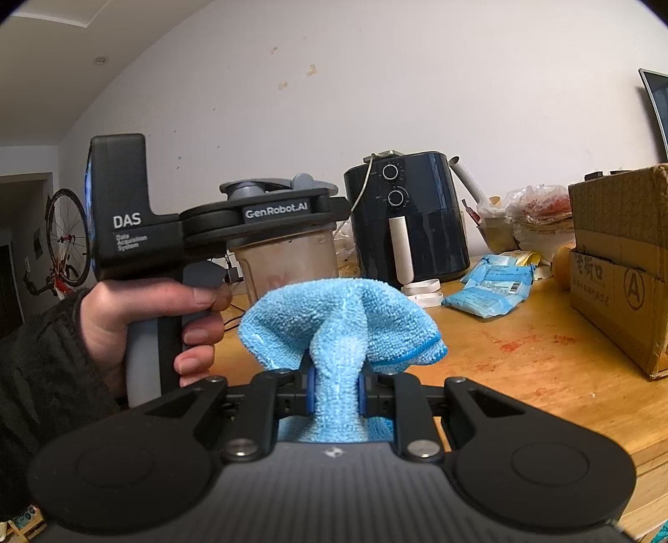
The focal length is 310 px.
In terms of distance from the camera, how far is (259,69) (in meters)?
1.138

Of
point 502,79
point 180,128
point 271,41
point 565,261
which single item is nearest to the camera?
point 565,261

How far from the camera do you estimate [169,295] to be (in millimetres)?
167

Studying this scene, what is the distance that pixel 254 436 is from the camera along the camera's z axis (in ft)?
0.197

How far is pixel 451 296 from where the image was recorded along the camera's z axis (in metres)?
0.481

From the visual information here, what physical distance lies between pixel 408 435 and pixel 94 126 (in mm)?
2656

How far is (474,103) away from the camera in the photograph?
35.73 inches

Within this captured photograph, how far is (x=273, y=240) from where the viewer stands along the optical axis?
23.1cm

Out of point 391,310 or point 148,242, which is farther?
point 148,242

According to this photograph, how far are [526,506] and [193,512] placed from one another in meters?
0.054

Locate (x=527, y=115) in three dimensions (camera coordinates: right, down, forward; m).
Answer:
(0.724, -0.616, 0.846)

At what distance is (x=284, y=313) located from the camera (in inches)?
4.93

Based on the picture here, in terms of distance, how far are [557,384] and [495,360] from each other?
81 mm

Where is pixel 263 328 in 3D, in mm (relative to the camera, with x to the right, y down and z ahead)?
(-29, 19, 130)

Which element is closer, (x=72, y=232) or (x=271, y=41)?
(x=271, y=41)

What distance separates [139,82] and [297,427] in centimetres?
220.5

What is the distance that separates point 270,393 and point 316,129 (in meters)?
1.230

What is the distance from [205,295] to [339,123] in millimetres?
1108

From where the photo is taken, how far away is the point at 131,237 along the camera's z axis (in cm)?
13.8

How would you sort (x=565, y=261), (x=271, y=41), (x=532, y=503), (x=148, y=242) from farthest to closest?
(x=271, y=41)
(x=565, y=261)
(x=148, y=242)
(x=532, y=503)

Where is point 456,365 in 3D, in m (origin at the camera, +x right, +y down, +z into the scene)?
(0.131, 0.086, 0.297)

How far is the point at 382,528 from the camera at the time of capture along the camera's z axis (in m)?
0.035

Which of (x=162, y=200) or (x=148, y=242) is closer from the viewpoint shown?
(x=148, y=242)
